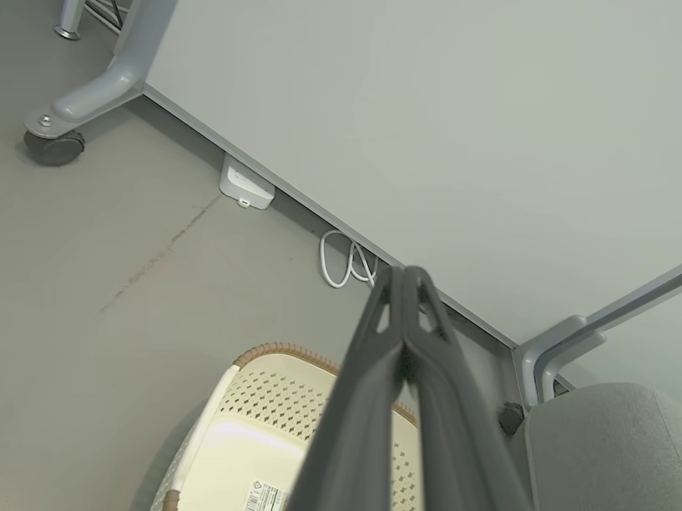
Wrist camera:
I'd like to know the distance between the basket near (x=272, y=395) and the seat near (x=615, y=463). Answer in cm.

About 47.4 centimeters.

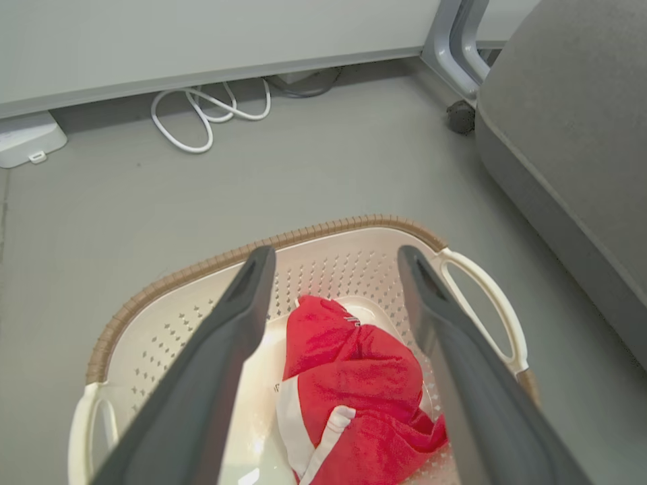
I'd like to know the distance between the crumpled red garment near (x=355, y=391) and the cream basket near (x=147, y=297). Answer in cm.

About 18.6 centimeters.

